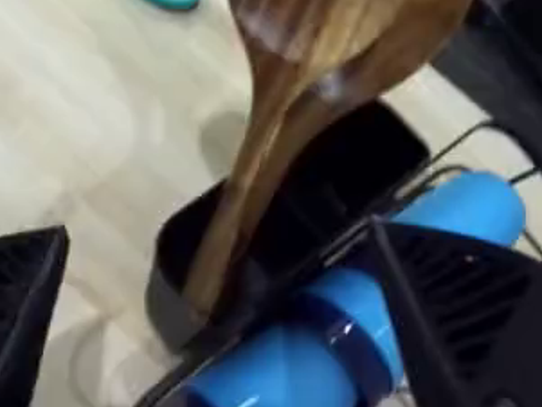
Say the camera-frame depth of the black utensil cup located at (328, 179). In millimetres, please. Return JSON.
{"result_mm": 416}
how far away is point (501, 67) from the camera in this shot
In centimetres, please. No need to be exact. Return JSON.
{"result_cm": 174}
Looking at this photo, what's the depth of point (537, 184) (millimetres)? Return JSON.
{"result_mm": 536}
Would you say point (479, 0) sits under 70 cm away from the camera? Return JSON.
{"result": false}
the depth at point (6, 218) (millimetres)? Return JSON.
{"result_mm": 388}
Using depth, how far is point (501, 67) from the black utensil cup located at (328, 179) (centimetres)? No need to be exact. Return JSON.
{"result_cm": 147}
